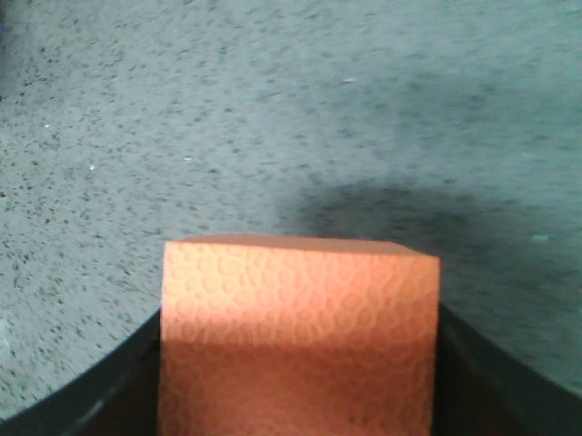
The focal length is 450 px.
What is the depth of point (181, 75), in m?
0.231
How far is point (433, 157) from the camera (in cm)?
20.4
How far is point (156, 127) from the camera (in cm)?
22.9
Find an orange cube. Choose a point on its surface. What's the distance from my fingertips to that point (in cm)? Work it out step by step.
Where the fingertips would meet: pixel (299, 330), depth ≈ 11.7 cm
Orange cube: pixel (296, 336), depth ≈ 8.5 cm
Ahead = object depth − fingertip depth = 8.5 − 11.7 = -3.2 cm
Right of the fingertips ≈ -0.1 cm
Down from the fingertips ≈ -0.8 cm
Straight-line distance = √(ahead² + right² + down²) = √((-3.2)² + (-0.1)² + (-0.8)²) = 3.3 cm
